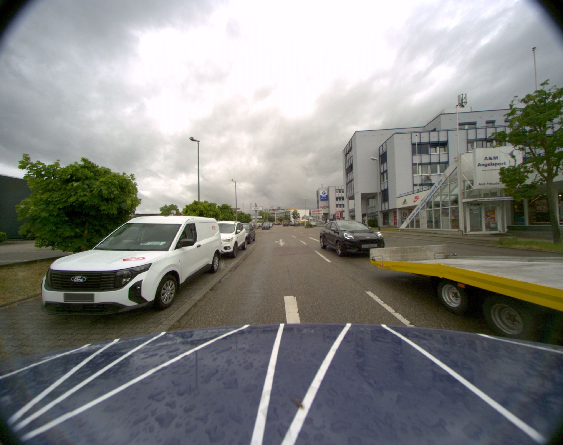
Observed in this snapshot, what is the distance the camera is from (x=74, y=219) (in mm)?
5703

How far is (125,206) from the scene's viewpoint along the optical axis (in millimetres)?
5722

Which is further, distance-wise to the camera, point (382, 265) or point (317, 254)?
point (317, 254)

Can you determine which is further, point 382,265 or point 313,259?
point 313,259

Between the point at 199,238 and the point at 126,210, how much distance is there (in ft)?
8.28

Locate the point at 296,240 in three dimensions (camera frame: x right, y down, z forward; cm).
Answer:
(119, 139, 1714)

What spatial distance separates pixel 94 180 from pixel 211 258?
12.6 feet

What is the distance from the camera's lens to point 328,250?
34.9 ft

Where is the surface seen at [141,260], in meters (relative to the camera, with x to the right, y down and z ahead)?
(-2.63, 0.67, 3.69)

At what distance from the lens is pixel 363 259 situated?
8021 mm

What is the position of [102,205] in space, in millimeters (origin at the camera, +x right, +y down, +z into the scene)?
(-5074, -539, 5558)

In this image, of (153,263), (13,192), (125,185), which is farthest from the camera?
(13,192)

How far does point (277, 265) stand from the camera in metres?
7.69

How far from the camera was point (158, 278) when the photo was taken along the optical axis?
11.2 ft

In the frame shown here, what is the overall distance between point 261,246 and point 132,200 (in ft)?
28.5

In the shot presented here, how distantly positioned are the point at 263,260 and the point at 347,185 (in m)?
36.8

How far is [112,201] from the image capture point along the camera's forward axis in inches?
221

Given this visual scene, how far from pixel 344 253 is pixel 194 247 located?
5.39 m

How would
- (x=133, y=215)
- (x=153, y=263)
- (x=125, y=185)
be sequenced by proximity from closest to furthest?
(x=153, y=263) → (x=125, y=185) → (x=133, y=215)

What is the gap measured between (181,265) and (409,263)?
5.69m

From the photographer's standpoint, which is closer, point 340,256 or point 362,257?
point 362,257

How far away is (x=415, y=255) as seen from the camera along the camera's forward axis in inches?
211

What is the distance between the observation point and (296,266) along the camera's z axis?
7420mm
